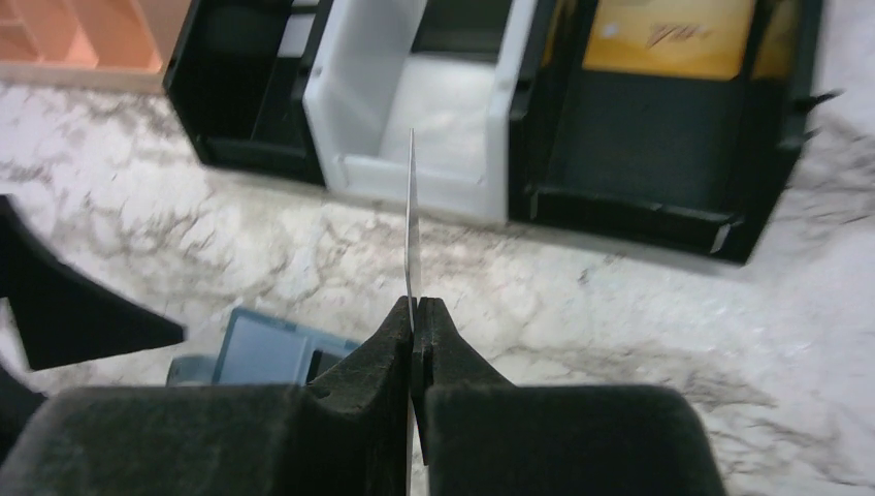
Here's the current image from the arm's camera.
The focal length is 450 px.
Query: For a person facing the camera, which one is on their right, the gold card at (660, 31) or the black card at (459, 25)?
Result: The black card
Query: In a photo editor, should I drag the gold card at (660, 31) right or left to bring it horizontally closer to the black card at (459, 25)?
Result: Left
